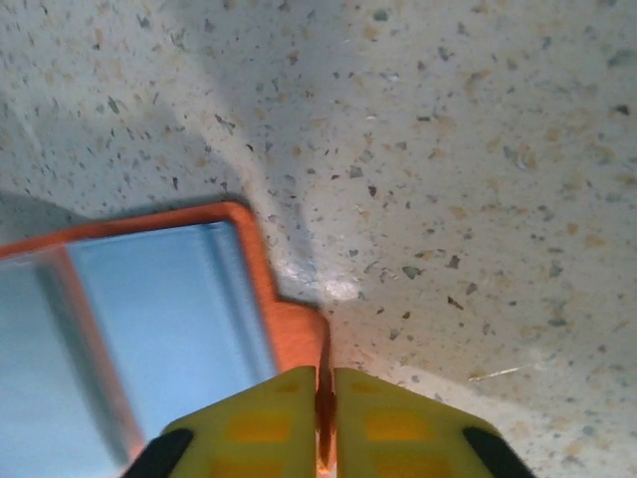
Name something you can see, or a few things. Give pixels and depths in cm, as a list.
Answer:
- card holder (159, 309): 12.3 cm
- speckled table (479, 149): 7.7 cm

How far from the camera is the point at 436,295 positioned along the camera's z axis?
0.299 ft

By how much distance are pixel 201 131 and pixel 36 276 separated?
0.089 metres

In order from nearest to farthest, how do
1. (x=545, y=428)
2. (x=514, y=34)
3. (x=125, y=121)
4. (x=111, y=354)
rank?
(x=514, y=34)
(x=545, y=428)
(x=125, y=121)
(x=111, y=354)

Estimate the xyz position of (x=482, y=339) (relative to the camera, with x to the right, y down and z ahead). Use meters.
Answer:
(0.038, 0.022, 0.090)

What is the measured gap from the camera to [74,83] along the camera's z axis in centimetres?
11.8

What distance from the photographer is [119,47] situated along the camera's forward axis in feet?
0.348

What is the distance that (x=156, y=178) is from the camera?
0.381ft

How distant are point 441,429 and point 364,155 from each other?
5.6 cm

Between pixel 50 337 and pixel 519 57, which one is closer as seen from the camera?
pixel 519 57

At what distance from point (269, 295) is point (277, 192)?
0.098ft

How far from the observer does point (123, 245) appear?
122 mm

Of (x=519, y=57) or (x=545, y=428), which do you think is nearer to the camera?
(x=519, y=57)

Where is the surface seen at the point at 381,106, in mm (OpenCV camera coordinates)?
(13, -29, 82)

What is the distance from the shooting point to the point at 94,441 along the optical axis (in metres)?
0.155

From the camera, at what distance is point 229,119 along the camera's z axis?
99mm

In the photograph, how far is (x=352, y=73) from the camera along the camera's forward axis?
8.2 centimetres

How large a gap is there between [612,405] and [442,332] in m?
0.037
